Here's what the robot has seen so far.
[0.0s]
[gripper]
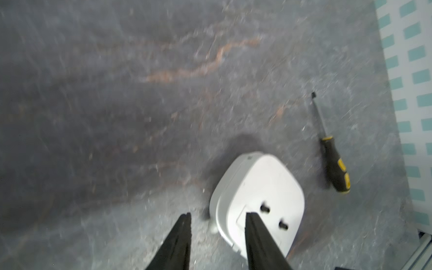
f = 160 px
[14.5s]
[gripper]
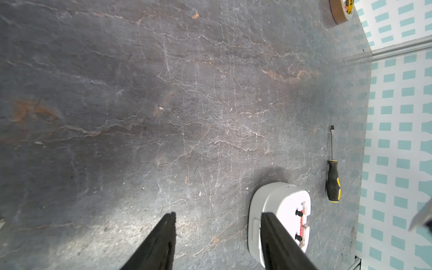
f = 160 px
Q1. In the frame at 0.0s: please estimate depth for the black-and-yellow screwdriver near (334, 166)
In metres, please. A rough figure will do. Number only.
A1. 0.26

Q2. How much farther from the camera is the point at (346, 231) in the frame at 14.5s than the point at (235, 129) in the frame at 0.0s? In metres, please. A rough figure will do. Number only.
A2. 0.28

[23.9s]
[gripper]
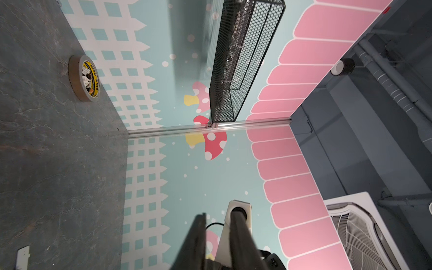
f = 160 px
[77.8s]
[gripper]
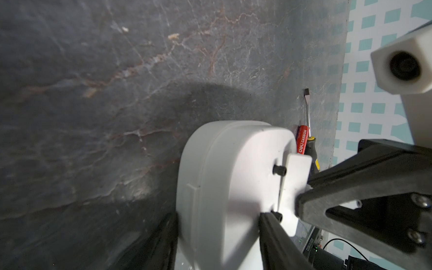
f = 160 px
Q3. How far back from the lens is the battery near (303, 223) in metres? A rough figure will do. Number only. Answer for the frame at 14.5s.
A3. 0.23

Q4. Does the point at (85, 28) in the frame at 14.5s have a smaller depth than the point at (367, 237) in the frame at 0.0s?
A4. Yes.

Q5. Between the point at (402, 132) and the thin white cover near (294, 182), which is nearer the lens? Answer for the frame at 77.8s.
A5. thin white cover near (294, 182)

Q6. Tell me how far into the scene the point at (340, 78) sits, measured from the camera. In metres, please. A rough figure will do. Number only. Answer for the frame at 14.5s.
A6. 0.41

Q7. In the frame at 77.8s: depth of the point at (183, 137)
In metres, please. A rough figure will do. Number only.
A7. 0.10

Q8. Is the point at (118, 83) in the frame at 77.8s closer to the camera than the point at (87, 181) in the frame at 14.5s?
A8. Yes.

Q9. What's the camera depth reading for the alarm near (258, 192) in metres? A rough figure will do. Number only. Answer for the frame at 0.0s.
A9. 0.16

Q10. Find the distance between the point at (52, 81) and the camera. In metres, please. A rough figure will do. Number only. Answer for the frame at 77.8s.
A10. 0.05

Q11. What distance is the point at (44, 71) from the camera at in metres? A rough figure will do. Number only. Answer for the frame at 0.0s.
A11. 0.13

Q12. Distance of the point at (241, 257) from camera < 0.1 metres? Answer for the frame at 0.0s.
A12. No.

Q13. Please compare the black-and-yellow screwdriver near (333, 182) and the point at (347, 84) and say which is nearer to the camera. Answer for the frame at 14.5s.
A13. black-and-yellow screwdriver near (333, 182)

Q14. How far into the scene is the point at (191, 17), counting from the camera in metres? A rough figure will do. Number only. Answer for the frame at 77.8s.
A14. 0.09

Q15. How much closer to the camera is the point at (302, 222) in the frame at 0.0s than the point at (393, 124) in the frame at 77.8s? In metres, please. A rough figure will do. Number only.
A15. 0.25

